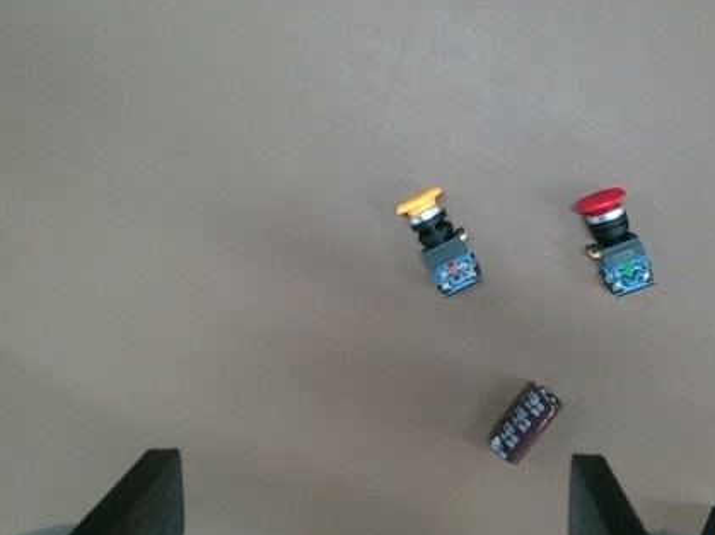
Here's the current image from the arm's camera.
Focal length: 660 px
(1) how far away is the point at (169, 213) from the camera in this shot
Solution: Around 0.556 m.
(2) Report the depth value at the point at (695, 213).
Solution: Around 0.494 m.
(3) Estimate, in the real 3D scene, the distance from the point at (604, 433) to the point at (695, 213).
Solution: Around 0.194 m.
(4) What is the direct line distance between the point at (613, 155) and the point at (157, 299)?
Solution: Around 0.389 m.
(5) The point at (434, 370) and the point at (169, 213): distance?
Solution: Around 0.252 m.
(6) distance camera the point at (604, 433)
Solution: Around 0.534 m.
